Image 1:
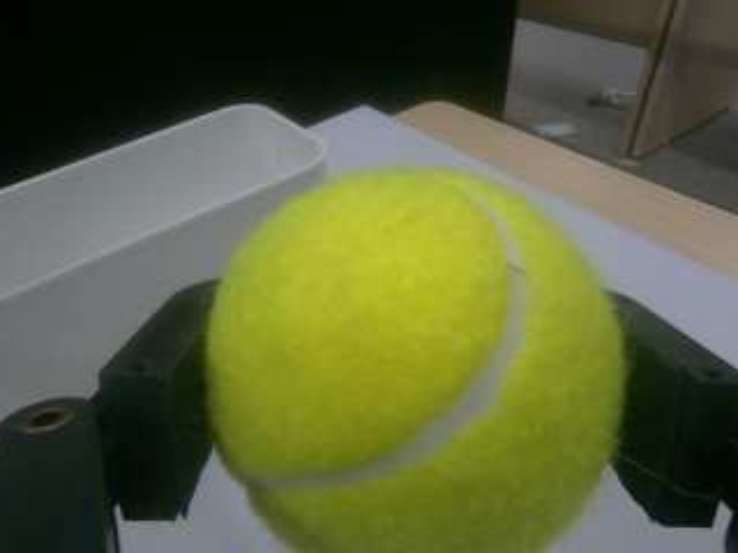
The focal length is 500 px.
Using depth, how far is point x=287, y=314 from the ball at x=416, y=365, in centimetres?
1.8 cm
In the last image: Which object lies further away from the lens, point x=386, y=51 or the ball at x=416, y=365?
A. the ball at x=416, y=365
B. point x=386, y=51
B
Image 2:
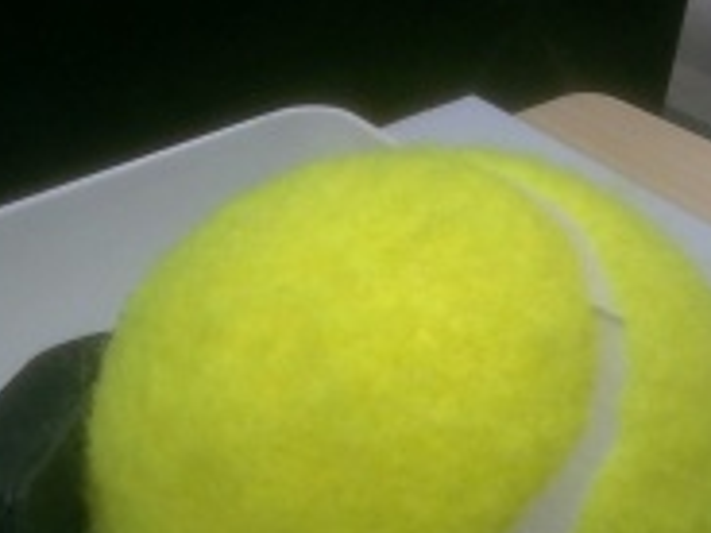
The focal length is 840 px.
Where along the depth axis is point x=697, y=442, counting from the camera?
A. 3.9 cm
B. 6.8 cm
B
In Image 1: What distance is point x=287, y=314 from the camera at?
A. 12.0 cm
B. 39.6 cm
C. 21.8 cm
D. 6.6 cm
D
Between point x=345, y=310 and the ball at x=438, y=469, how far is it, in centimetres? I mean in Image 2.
1.4 cm
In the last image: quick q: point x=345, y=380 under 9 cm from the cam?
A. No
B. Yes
B
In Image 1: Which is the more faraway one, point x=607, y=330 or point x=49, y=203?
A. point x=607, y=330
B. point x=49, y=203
B
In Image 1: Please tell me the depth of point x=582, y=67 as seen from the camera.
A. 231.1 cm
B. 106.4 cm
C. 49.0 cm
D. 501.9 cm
A
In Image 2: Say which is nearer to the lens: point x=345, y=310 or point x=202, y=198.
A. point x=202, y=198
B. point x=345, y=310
B
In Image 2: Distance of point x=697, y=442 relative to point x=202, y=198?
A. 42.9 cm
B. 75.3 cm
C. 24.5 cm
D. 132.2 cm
C
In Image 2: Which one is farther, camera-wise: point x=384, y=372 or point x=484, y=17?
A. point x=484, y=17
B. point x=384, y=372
A
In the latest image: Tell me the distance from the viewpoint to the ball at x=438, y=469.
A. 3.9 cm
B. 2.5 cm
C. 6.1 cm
C
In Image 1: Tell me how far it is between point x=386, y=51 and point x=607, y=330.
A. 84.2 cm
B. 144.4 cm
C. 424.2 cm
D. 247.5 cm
B
